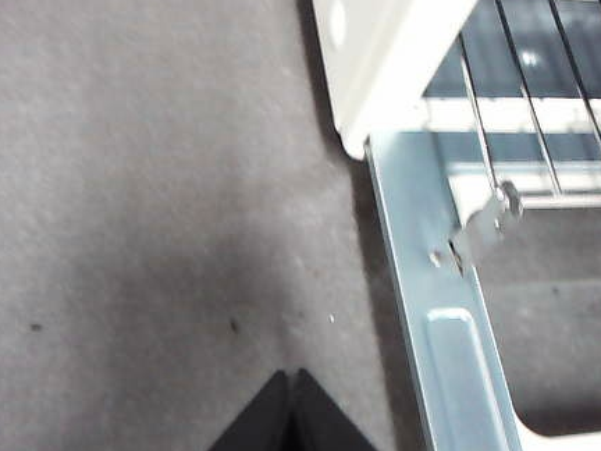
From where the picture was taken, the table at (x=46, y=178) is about 266 millimetres away.
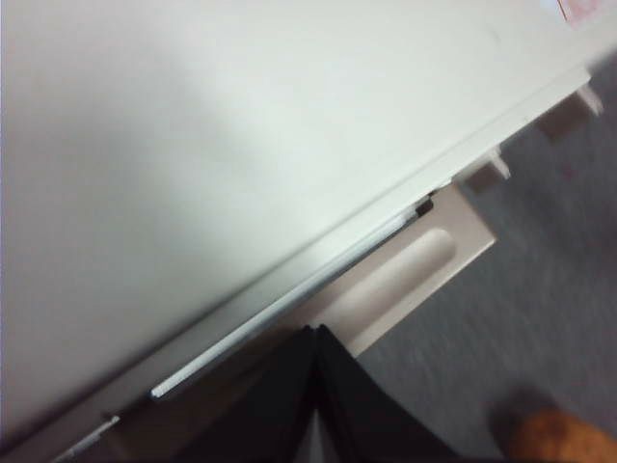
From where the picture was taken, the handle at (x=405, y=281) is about 139 millimetres away.
